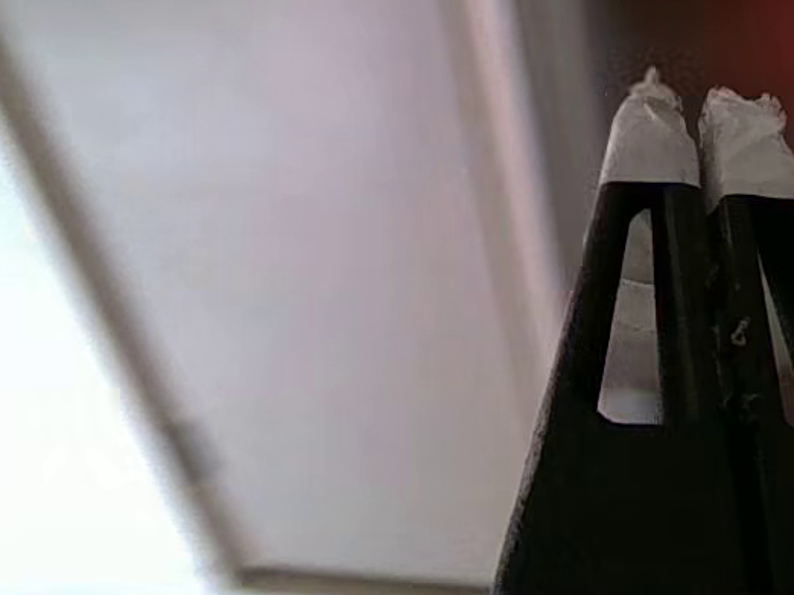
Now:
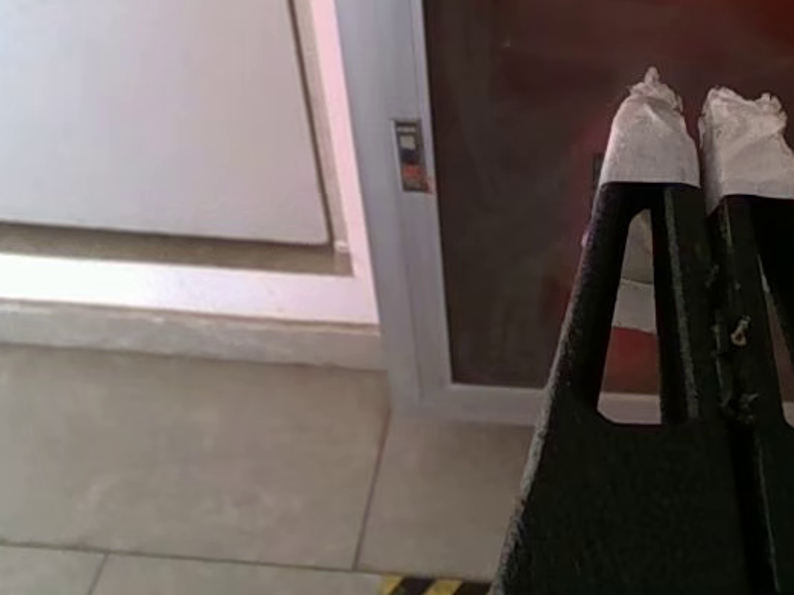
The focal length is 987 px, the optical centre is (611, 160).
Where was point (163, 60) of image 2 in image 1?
[427, 443]
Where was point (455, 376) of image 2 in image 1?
out of view
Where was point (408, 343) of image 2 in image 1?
out of view
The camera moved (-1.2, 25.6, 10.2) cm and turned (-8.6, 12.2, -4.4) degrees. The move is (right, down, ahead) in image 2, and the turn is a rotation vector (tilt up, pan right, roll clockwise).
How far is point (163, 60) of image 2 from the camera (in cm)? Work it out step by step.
In image 1: (427, 443)
Lens distortion: small
Corrected for the turn = (427, 443) rotated by (8.6, -12.2, 4.4) degrees = (190, 278)
Parallax in y = 278 - 60 = 218 px
Pixels from centre = 278 - 160 = 118 px
Depth = (focal length * move down - pixels from centre * move ahead) / parallax = (987 * 25.6 - 118 * 10.2) / 218 = (25267.2 - 1203.6) / 218 = 24063.6 / 218 = 110.4 cm
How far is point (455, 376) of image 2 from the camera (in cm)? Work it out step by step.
In image 1: out of view, so can't triangulate
Depth by eye ~ 109.5 cm
